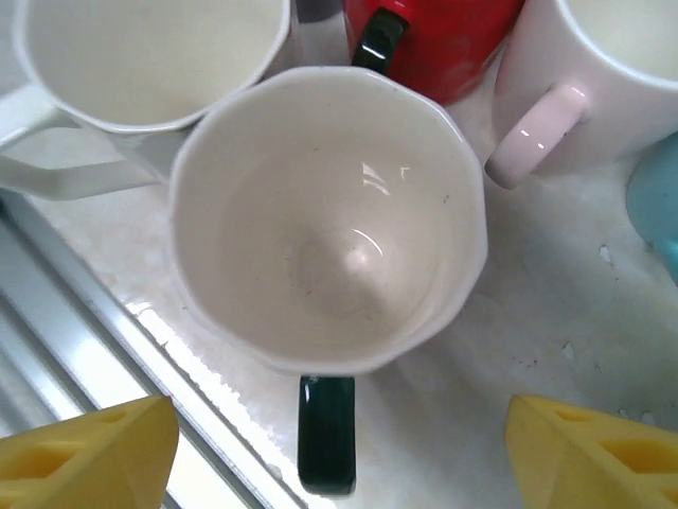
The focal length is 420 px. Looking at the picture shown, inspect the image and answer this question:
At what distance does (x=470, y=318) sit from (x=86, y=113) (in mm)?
182

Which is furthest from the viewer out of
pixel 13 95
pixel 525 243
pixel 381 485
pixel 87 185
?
pixel 525 243

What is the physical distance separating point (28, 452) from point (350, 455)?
0.233 feet

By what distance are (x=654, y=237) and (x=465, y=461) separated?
14.1 cm

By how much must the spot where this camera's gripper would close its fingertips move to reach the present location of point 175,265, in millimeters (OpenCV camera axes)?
(-42, -34, 11)

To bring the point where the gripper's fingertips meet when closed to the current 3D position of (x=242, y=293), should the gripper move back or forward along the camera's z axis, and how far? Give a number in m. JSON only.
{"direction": "forward", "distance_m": 0.031}

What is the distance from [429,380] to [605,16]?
7.03 inches

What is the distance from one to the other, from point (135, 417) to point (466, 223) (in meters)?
0.088

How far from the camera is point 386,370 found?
0.679 ft

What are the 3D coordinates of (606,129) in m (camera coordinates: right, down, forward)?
(0.095, -0.046, 0.147)

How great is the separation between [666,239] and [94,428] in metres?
0.230

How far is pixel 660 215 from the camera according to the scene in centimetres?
19.0

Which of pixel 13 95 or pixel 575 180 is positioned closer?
pixel 13 95

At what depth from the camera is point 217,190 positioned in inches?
4.92

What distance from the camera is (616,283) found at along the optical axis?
211mm

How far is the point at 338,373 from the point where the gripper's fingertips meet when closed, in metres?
0.010

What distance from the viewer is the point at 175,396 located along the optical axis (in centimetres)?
20.8

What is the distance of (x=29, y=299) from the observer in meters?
0.220

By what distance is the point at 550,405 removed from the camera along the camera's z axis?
8.4 centimetres

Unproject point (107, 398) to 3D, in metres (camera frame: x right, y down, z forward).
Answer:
(-0.117, 0.070, 0.208)

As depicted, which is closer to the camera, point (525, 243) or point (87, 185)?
point (87, 185)

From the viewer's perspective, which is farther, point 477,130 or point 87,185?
point 477,130

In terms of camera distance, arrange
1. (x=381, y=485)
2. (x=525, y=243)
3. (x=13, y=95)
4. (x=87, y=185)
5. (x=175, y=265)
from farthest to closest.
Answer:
(x=525, y=243), (x=381, y=485), (x=87, y=185), (x=13, y=95), (x=175, y=265)

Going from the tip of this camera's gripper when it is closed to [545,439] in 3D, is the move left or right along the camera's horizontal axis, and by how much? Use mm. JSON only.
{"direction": "right", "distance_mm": 38}

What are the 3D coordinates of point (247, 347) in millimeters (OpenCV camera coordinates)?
(-22, 21, 100)

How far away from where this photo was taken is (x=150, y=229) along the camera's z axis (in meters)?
0.226

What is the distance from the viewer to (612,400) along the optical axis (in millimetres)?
200
